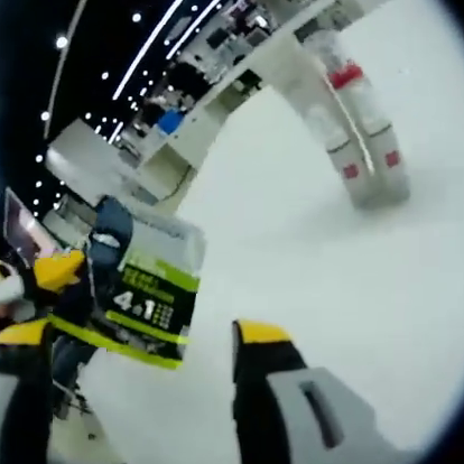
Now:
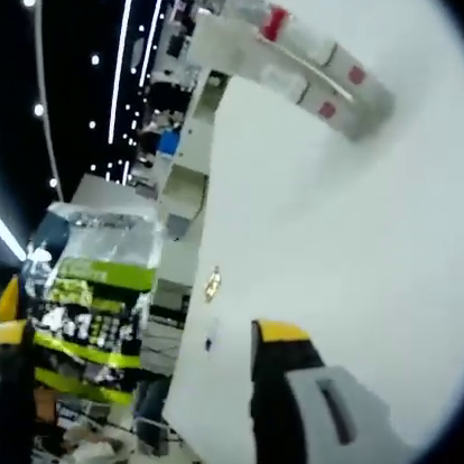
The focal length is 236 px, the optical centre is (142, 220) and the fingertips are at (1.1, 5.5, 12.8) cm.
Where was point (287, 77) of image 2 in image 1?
[331, 126]
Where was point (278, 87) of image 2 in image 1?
[318, 130]
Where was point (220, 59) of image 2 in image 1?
[279, 79]
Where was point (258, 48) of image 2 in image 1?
[318, 88]
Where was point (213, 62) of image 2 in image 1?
[273, 78]
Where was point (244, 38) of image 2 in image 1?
[311, 73]
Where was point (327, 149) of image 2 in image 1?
[334, 203]
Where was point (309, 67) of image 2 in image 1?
[353, 128]
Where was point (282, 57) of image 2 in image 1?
[336, 107]
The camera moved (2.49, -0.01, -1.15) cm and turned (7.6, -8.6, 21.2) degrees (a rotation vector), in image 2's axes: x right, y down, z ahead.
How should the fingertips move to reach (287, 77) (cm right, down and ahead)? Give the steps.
Match in image 1: (331, 126)
Lens distortion: too large to triangulate
Depth by eye ≈ 14.4 cm
Right of the camera ≈ 12.3 cm
Down from the camera ≈ -12.1 cm
From the fingertips = (right, down, depth) - fingertips = (12.3, -12.1, 14.4) - (1.1, 5.5, 12.8) = (11.2, -17.6, 1.6) cm
Between the fingers? no
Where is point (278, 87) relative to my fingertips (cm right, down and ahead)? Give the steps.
Match in image 1: (318, 130)
Lens distortion: too large to triangulate
Depth by eye ≈ 15.4 cm
Right of the camera ≈ 11.7 cm
Down from the camera ≈ -11.4 cm
From the fingertips = (right, down, depth) - fingertips = (11.7, -11.4, 15.4) - (1.1, 5.5, 12.8) = (10.6, -16.9, 2.6) cm
Between the fingers? no
